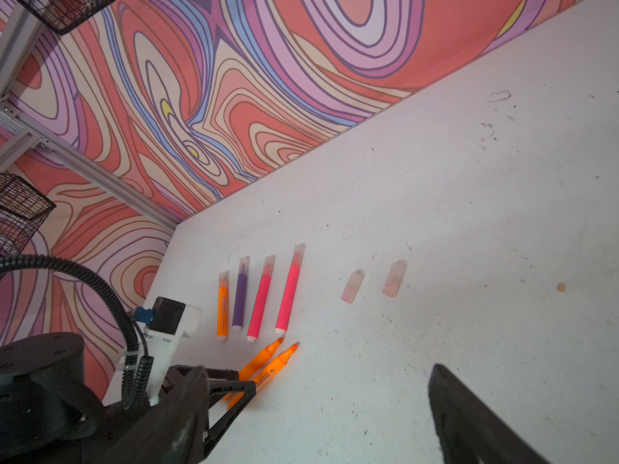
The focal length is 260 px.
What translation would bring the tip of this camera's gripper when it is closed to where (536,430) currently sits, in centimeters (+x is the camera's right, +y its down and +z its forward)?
(17.0, 8.9, 9.7)

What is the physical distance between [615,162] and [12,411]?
20.94 inches

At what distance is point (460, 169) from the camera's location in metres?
0.34

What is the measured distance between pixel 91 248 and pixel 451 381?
84.2cm

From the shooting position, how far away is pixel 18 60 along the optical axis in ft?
1.65

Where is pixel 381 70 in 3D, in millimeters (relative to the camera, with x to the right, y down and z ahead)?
(137, -289, 492)

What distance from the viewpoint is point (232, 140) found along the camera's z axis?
2.078 feet

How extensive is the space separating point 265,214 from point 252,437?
36.5cm

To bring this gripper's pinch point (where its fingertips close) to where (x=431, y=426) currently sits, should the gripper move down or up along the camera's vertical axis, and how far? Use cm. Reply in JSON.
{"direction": "down", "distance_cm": 11.1}

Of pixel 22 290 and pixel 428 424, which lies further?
pixel 22 290

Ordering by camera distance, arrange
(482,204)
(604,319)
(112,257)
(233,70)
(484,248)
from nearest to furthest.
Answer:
1. (604,319)
2. (484,248)
3. (482,204)
4. (233,70)
5. (112,257)

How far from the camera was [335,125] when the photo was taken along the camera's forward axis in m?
0.58

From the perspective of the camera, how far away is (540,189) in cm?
27.3

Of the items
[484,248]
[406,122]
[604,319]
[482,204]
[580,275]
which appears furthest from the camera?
[406,122]

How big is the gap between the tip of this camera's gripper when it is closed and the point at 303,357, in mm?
260

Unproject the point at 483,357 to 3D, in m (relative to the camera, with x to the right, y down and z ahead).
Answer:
(0.156, 0.106, 0.231)

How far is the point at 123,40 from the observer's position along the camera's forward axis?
496 mm

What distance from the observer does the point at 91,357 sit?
2.003 feet

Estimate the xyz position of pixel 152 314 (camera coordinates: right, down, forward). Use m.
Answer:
(-0.158, 0.078, 0.264)

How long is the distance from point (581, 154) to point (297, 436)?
0.42 meters

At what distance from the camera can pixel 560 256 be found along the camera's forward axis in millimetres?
235

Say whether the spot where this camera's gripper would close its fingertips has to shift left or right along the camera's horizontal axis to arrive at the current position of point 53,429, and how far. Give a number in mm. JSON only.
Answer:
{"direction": "left", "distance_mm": 189}

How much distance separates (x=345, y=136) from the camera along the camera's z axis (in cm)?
54.0

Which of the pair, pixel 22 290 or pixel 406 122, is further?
pixel 22 290

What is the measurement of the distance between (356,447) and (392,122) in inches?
18.03

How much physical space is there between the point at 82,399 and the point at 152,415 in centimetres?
21.0

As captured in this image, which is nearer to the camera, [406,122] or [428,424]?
[428,424]
